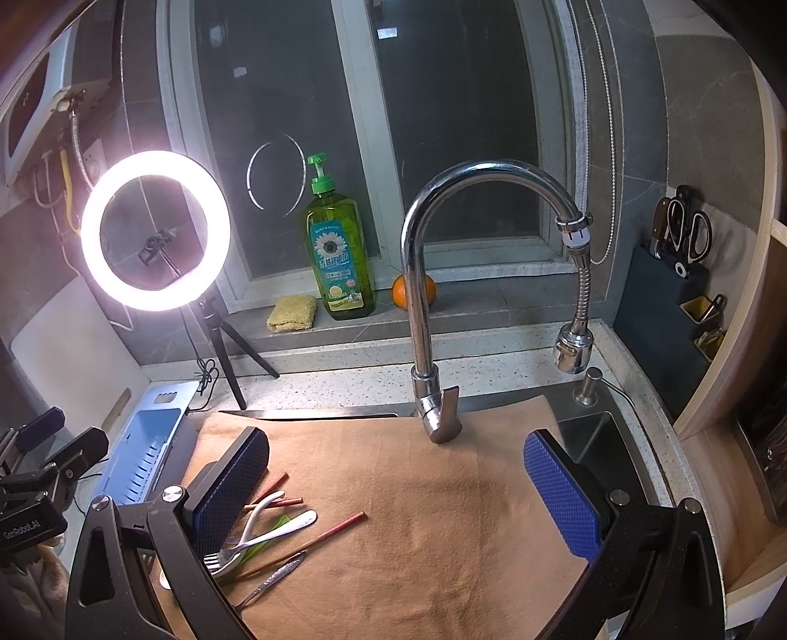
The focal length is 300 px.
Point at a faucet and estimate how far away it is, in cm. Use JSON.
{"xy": [578, 239], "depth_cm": 23.3}
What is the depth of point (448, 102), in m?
0.408
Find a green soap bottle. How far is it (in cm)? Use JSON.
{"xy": [334, 236], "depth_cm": 43.6}
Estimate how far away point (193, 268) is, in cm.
38.2
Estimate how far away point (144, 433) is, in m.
0.429
